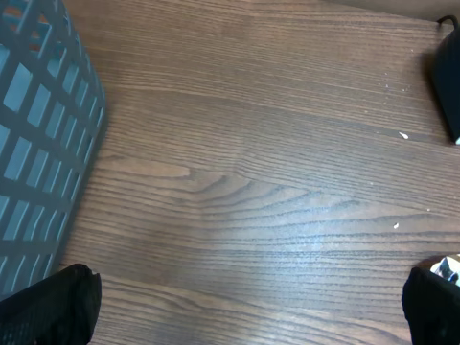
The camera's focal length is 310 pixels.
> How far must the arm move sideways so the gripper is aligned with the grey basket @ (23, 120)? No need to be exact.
Left 13 cm
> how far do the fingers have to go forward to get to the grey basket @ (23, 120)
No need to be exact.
11 cm
